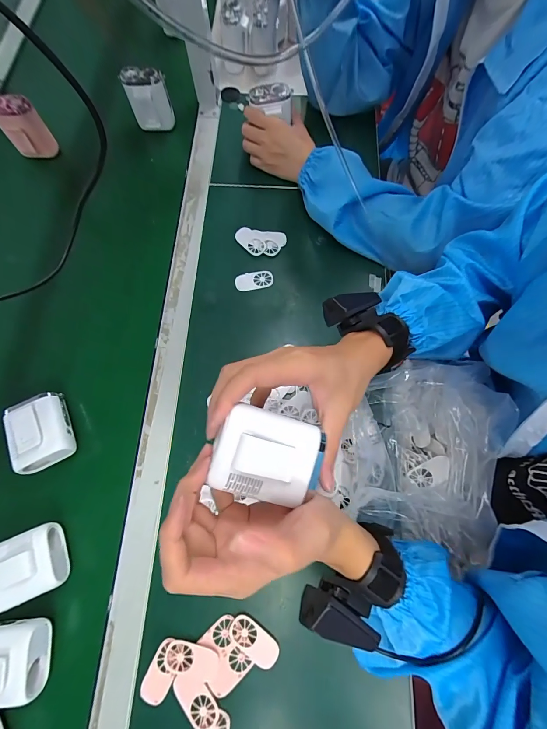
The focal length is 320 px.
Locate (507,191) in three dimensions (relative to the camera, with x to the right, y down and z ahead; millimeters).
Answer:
(280, -206, 381)

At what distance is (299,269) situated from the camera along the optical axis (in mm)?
506

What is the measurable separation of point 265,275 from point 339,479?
1.036 ft

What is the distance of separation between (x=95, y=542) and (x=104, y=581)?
4.9 centimetres

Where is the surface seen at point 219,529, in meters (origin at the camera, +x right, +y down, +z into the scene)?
(-0.041, 0.123, 0.239)

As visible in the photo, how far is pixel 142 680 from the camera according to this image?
34.3 centimetres

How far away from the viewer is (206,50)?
574 mm

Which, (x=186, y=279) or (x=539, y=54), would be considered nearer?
(x=539, y=54)

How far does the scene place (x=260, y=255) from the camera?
1.668ft

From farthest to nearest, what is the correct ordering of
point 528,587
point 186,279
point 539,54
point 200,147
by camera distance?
point 200,147 > point 186,279 > point 539,54 > point 528,587

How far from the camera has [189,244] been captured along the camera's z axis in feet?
1.723

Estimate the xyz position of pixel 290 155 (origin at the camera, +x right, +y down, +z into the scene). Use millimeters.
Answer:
(29, -348, 531)

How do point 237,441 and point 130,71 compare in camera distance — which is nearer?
point 237,441

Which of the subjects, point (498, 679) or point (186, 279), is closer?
point (498, 679)

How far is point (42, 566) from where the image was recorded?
1.116 feet

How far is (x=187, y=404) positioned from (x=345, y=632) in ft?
1.031

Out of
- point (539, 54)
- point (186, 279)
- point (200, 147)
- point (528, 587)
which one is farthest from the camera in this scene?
point (200, 147)

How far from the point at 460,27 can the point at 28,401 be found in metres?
0.771

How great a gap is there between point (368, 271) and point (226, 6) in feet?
1.929

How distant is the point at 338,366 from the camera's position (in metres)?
0.278

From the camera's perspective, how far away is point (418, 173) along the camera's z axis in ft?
2.052

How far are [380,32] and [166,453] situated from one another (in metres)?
0.738

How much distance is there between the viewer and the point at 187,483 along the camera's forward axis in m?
0.229
